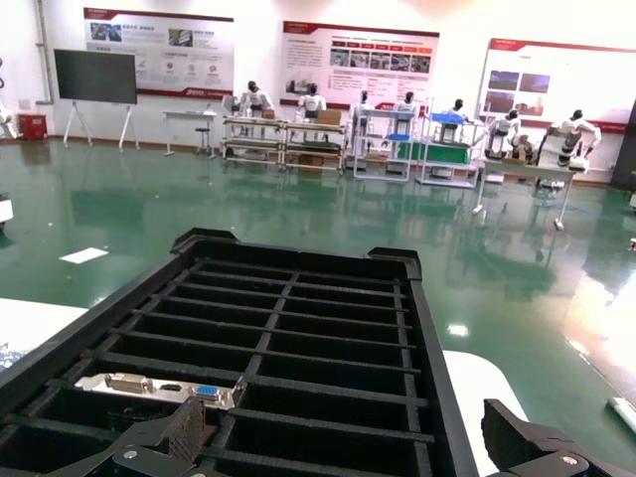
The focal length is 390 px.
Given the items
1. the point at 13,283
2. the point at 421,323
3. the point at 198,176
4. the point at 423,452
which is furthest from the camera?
the point at 198,176

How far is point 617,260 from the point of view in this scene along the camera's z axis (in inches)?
138.05

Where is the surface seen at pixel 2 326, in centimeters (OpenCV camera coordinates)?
(-48.6, 13.1, 58.8)

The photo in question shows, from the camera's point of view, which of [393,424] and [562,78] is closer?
[393,424]

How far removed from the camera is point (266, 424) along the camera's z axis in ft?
0.961

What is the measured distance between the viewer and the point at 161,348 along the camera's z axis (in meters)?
0.385

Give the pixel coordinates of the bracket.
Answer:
(164, 389)

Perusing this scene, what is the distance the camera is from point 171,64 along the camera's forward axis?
614.6 cm

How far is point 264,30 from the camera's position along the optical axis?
19.516 ft

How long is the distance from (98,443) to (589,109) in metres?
7.235

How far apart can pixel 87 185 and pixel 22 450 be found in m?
4.746

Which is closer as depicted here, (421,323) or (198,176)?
(421,323)

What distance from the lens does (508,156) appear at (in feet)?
14.952

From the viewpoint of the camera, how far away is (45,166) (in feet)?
16.301

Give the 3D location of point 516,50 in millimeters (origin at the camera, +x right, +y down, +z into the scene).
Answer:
(2884, -2807, 5663)

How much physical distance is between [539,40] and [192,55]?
523.8 centimetres

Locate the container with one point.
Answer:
(427, 329)

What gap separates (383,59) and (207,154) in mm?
3187

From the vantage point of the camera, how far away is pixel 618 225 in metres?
4.608
